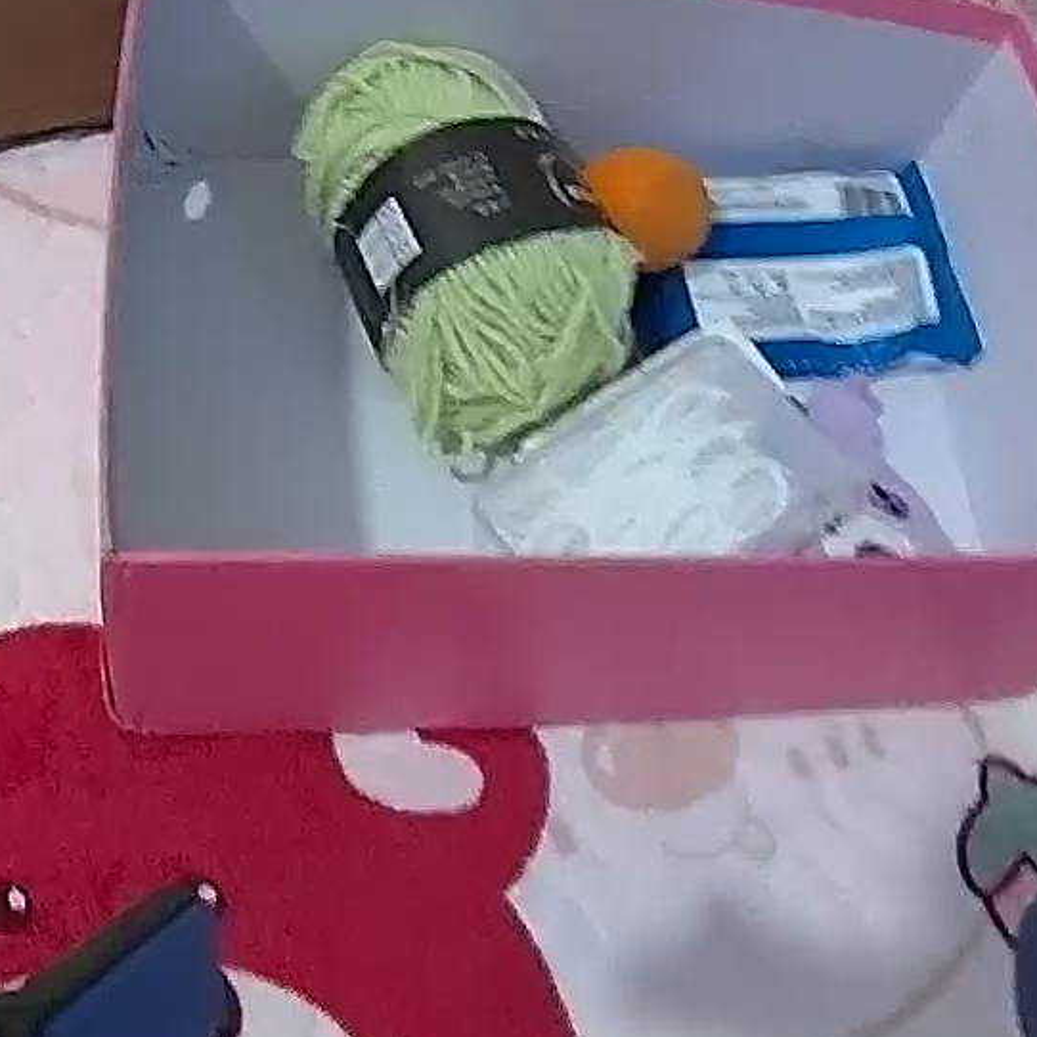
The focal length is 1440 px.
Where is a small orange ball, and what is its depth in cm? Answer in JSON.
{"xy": [653, 192], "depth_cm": 38.9}
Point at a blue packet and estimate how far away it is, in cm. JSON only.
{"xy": [840, 287], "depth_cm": 43.0}
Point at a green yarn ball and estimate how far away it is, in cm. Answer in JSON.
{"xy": [467, 240], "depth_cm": 34.7}
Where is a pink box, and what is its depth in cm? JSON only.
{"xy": [630, 641], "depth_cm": 31.4}
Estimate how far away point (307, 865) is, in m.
0.329
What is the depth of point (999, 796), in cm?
39.0
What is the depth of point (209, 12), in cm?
35.2
